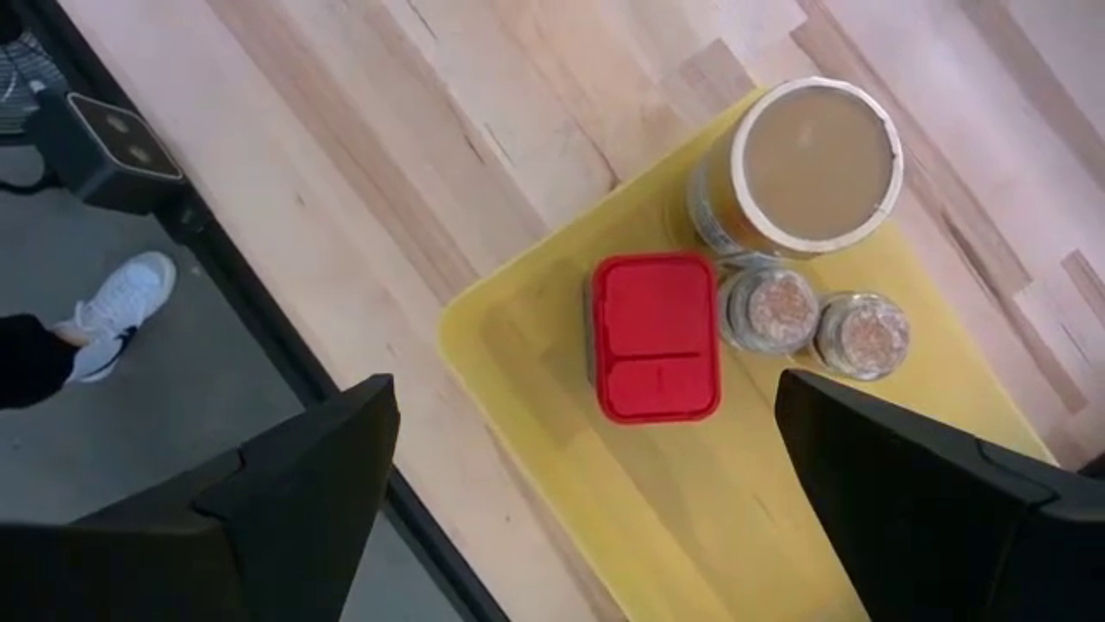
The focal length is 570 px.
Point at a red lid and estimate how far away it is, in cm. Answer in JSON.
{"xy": [653, 308], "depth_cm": 21.5}
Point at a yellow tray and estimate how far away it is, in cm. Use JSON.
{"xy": [677, 500], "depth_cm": 29.8}
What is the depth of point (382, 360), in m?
0.299
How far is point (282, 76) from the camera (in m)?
0.298
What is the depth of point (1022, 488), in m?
0.065
